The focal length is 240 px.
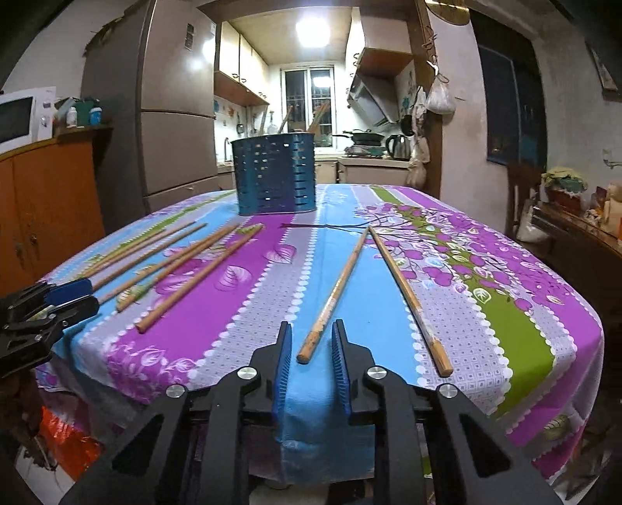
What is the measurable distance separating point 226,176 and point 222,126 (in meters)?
1.29

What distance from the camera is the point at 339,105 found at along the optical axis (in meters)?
2.90

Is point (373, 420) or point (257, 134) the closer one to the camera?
point (373, 420)

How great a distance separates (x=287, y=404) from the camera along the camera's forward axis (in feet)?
0.31

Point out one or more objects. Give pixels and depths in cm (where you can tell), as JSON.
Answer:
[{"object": "orange cabinet", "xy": [47, 202]}, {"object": "blue perforated metal holder", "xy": [273, 175], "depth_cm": 38.4}]

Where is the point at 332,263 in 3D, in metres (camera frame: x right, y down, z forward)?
(0.022, -0.001, 0.224)

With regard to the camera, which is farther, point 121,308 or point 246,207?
point 246,207

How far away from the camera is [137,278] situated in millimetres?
212

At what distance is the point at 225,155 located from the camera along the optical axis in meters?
2.42

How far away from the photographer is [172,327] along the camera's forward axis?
0.465ft

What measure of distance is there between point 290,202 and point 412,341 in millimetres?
331

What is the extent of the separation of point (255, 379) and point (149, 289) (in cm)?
17.8

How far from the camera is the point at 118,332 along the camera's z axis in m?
0.13

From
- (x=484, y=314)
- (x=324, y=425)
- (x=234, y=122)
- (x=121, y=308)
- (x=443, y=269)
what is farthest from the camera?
(x=234, y=122)

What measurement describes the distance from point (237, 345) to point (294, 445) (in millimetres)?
65

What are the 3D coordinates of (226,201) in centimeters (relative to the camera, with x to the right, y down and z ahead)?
(-20.7, -15.7, 55.9)

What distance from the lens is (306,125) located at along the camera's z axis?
313.9 cm

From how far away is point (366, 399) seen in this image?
67 mm
